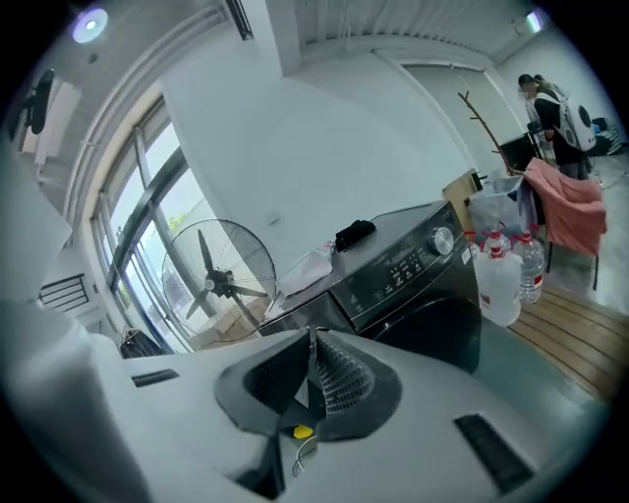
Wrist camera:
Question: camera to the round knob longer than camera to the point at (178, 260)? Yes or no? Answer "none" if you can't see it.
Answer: No

